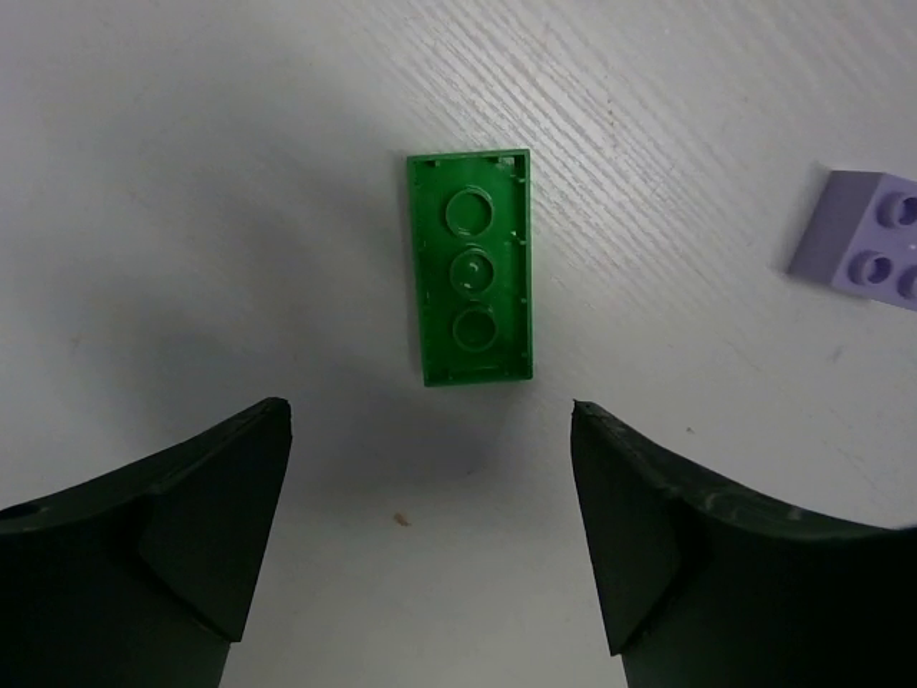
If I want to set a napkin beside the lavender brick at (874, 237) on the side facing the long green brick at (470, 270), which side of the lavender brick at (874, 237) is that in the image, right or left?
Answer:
left
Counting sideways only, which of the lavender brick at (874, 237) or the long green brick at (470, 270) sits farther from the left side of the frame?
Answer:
the lavender brick
